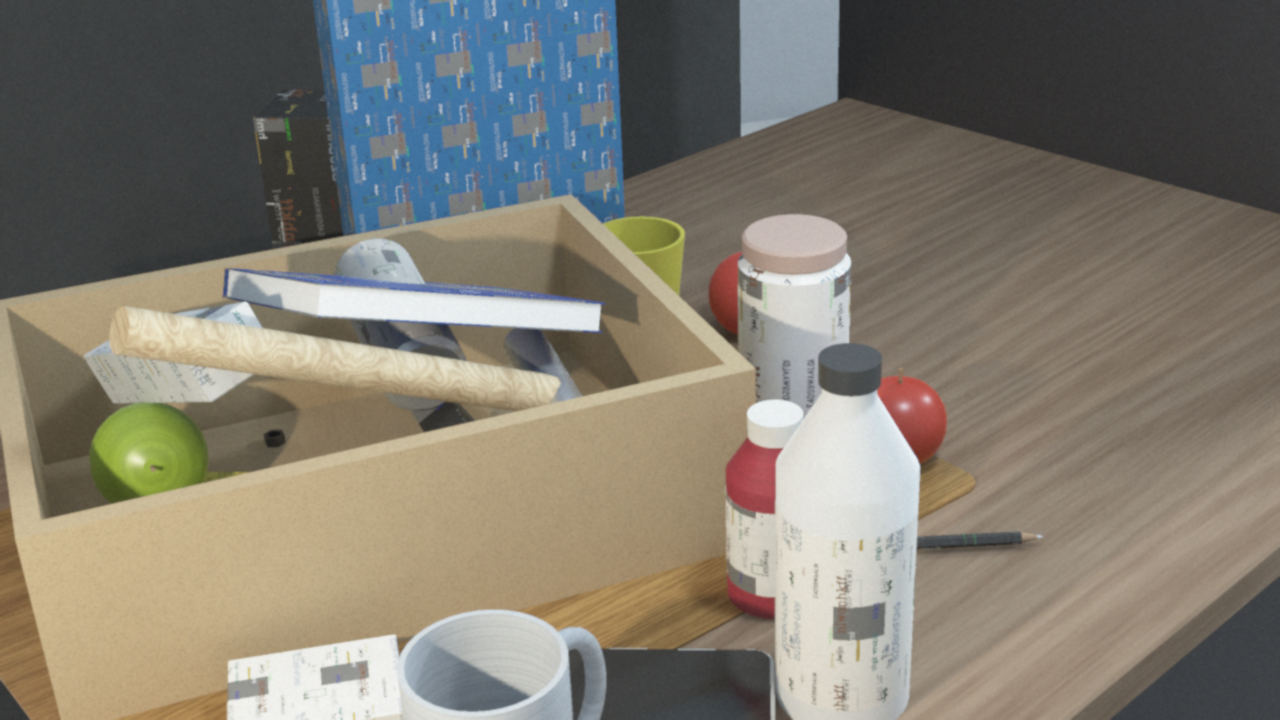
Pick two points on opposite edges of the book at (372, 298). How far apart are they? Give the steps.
True size ≈ 22.7 cm
Edges: (223, 288), (599, 315)
Size in pixels = √((599 − 223)² + (315 − 288)²) = 377 px
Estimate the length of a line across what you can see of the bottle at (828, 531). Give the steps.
True size ≈ 6.8 cm
Edges: (776, 531), (916, 532)
Size in pixels = √((916 − 776)² + (532 − 531)²) = 140 px
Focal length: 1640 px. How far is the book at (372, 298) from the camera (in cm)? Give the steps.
Distance from the camera = focal length × true size / size in pixels = 1640 × 22.7 / 377 = 98.7 cm
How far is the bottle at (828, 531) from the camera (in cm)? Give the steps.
Distance from the camera = focal length × true size / size in pixels = 1640 × 6.8 / 140 = 79.7 cm
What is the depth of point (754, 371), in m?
0.928
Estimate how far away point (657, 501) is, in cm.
93.9
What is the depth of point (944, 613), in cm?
91.9
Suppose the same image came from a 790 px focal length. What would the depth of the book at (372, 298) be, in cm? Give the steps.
Distance from the camera = focal length × true size / size in pixels = 790 × 22.7 / 377 = 47.6 cm
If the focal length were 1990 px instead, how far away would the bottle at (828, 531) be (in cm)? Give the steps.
Distance from the camera = focal length × true size / size in pixels = 1990 × 6.8 / 140 = 96.7 cm
